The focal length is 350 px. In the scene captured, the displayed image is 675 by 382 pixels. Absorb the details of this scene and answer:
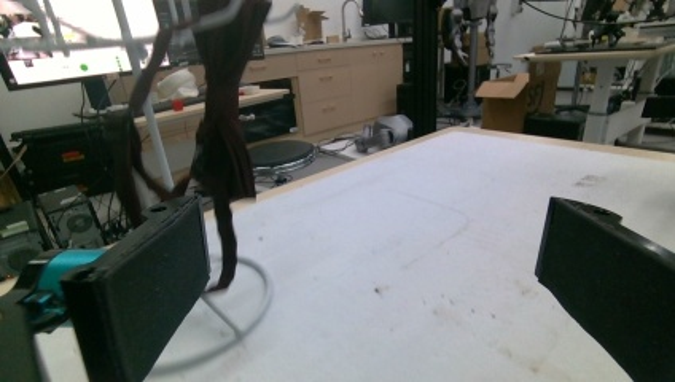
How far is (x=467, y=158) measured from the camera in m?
0.573

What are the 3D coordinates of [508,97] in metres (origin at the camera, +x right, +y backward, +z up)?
(1.057, -2.128, 0.577)

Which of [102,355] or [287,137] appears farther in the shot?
[287,137]

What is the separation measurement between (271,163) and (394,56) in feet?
8.471

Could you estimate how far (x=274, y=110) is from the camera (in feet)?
9.516

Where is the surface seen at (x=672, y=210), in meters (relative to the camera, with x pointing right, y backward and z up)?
(0.356, -0.365, -0.021)

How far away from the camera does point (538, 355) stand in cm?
21.7

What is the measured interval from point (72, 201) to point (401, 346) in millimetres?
1636

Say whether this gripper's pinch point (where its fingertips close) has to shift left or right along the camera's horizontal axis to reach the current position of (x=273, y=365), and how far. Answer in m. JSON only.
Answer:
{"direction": "left", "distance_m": 0.053}

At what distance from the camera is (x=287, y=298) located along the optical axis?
0.290 metres

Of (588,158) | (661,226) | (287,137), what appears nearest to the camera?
(661,226)

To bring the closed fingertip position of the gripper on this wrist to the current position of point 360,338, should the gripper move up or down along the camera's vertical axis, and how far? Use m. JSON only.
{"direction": "down", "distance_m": 0.097}

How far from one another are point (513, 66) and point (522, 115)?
1.784 m

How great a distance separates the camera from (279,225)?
1.344ft

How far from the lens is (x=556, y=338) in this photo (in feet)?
0.750

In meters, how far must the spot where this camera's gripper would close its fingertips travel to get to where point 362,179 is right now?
0.410

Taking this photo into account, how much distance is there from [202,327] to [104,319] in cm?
23.9

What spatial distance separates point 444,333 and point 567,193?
0.294 meters

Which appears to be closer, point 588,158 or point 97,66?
point 588,158

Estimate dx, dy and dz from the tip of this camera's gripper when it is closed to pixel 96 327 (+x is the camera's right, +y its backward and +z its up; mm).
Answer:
(-47, 60, -14)

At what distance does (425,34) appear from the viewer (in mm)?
1442

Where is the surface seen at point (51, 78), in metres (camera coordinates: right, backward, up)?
(-1.086, -1.301, 0.427)

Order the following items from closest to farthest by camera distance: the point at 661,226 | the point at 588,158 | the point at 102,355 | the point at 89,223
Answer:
1. the point at 102,355
2. the point at 661,226
3. the point at 588,158
4. the point at 89,223

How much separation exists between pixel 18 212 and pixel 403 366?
165.6cm

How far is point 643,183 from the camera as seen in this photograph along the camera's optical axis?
43.1 cm

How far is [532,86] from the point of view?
7.163 ft

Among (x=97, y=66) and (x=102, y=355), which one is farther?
(x=97, y=66)
